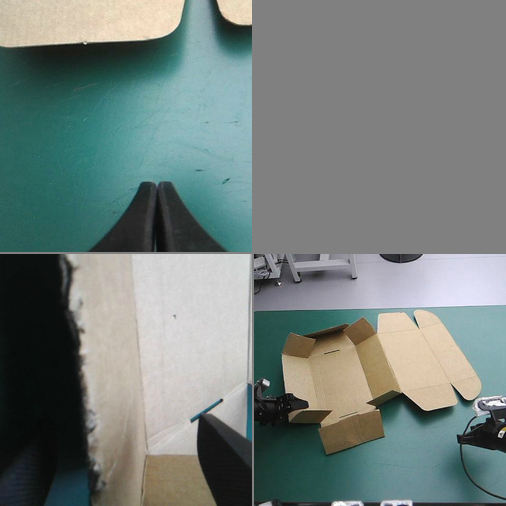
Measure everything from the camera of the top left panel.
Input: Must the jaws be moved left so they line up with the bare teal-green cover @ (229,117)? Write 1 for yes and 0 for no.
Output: 0
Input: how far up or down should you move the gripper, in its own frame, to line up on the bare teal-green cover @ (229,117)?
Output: Just 0.8 cm up.
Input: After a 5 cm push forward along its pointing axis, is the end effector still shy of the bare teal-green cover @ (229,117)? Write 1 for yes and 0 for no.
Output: 1
